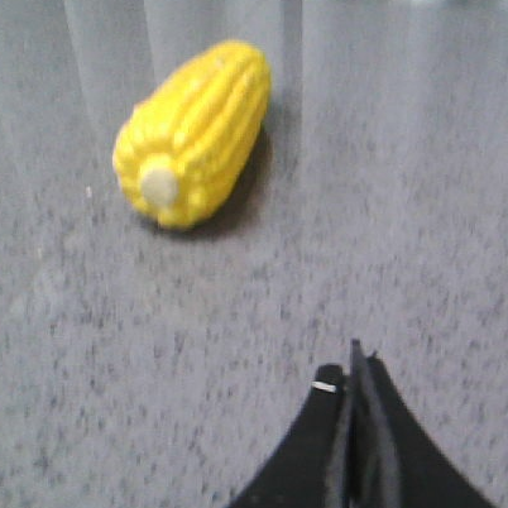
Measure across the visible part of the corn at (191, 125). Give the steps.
Actual span ≈ 4.8 cm
Edge pixels: (149, 98), (246, 161)
Span in the image = √((246 - 149)² + (161 - 98)²) = 116 px
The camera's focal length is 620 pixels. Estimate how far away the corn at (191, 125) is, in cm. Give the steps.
Depth = focal length · actual span / span in the image = 620 · 4.8 / 116 = 25.7 cm
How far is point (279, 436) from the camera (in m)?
0.180
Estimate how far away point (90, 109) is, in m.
0.380
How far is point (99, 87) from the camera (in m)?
0.412
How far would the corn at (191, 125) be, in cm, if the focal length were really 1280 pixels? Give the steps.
Depth = focal length · actual span / span in the image = 1280 · 4.8 / 116 = 53.0 cm
